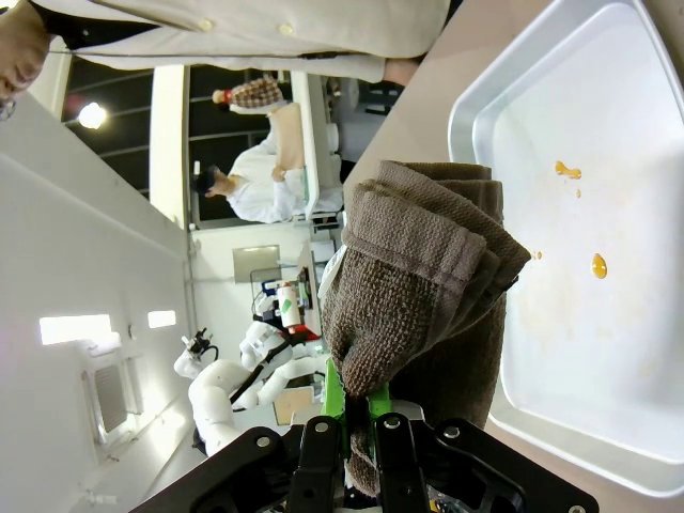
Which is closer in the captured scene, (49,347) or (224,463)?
(224,463)

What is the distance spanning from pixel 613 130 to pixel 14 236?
2635mm

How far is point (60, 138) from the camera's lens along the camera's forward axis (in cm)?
232.4

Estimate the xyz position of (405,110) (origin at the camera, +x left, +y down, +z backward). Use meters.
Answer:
(-0.106, -0.256, -0.613)

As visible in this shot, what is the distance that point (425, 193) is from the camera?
4.61 inches

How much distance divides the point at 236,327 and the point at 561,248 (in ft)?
18.50

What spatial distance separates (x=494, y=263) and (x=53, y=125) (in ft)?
10.48

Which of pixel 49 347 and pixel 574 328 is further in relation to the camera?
pixel 49 347

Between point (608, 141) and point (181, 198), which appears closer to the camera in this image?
point (608, 141)

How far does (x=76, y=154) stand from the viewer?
2.59 meters

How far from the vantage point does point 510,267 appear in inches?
4.64

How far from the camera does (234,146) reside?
567.6 centimetres

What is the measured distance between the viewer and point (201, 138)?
5.63 meters

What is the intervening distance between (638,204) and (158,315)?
4785 mm

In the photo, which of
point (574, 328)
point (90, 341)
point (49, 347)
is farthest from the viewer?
point (90, 341)

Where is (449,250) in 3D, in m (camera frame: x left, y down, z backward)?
(-0.031, -0.004, -0.109)

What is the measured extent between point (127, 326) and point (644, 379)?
3.91m

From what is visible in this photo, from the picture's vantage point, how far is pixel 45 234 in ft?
6.91

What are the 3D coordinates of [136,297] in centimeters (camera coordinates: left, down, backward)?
(214.7, 34.8, -369.0)

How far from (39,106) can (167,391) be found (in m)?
3.31

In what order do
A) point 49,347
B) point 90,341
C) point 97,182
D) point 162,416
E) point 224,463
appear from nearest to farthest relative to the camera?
point 224,463 → point 49,347 → point 90,341 → point 97,182 → point 162,416

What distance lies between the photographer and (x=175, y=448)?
3.85 m

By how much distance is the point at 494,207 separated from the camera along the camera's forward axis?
5.39 inches
